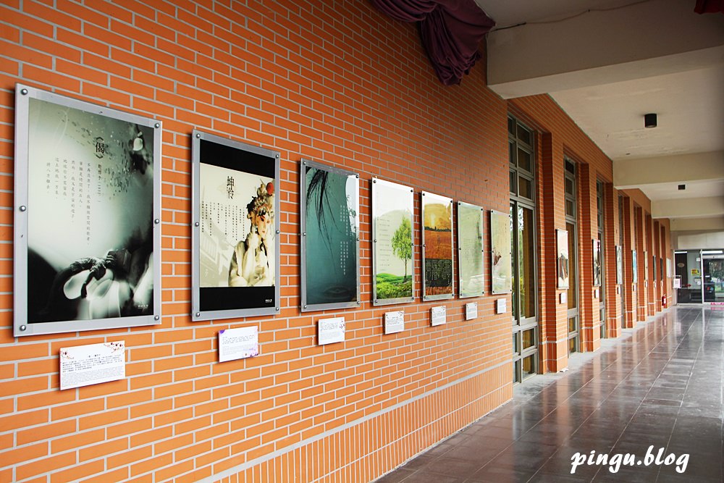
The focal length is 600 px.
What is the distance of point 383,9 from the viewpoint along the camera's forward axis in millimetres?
4324

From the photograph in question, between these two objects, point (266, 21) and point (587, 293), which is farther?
point (587, 293)

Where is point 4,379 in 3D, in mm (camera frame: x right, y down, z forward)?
(-1224, 474, 2053)

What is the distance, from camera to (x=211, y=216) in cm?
290

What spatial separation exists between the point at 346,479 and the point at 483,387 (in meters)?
2.58

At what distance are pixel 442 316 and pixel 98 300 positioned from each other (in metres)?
3.41

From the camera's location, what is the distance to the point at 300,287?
3533 millimetres

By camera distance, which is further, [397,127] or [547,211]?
[547,211]

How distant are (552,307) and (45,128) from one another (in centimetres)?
798

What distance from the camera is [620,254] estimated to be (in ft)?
48.3

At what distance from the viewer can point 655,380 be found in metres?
8.48

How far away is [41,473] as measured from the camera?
2156mm

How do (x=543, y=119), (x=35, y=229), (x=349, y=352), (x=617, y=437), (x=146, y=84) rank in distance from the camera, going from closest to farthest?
(x=35, y=229)
(x=146, y=84)
(x=349, y=352)
(x=617, y=437)
(x=543, y=119)

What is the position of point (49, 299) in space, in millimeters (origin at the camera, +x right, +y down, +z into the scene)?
(-1135, 210, 2176)

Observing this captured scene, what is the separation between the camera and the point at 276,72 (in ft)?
11.2

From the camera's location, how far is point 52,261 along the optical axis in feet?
7.21

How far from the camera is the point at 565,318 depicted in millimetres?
9586

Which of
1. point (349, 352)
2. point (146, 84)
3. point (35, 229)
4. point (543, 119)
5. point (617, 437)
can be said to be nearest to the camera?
point (35, 229)

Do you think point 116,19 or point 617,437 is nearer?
point 116,19

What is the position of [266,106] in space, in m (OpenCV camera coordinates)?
(-0.53, -0.75, 3.33)

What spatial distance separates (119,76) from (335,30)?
1.81 metres

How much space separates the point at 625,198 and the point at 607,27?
37.0 ft

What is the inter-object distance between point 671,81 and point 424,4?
5057mm
